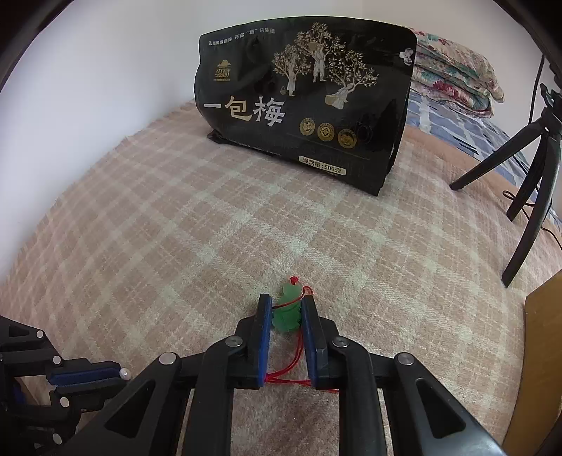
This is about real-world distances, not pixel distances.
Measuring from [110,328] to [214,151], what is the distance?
213mm

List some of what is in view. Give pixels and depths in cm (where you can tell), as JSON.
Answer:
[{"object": "red cord", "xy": [295, 361]}, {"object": "black snack bag", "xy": [306, 105], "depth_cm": 16.0}, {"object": "blanket", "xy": [176, 228], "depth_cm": 16.1}, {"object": "black tripod", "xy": [527, 182]}, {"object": "small gourd-shaped pendant", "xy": [289, 310], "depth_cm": 12.0}]

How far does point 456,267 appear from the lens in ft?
0.433

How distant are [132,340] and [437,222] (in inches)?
10.25

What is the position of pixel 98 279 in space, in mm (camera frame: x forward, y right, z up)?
(132, -157, -31)

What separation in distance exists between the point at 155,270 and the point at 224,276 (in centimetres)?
5.6

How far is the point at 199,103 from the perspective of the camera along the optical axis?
0.212m

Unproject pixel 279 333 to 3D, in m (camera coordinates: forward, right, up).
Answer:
(0.114, -0.002, -0.051)

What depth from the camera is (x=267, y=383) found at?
9.7cm

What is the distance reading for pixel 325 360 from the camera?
0.236 ft

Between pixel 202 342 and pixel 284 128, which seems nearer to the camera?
pixel 202 342

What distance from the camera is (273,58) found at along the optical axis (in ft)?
0.469

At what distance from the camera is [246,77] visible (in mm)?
169

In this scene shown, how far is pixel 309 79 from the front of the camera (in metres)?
0.143

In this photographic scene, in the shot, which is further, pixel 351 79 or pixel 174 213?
pixel 174 213

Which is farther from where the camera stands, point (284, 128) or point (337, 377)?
point (284, 128)

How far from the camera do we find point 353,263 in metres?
0.139

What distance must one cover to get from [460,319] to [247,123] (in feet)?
0.868
